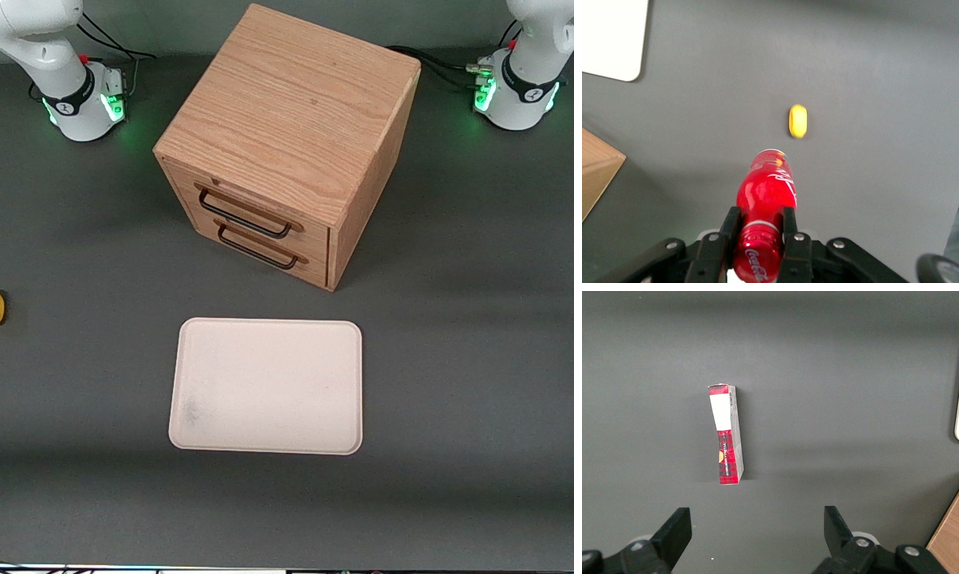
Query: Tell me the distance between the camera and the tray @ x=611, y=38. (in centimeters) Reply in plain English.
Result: Depth: 56.7 centimetres.
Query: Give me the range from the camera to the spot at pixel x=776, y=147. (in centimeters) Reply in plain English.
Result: About 63.3 centimetres.
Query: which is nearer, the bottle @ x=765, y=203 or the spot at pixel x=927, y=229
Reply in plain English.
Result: The bottle @ x=765, y=203 is nearer.
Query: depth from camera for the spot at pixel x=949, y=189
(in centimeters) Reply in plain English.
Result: That's 67.7 centimetres.
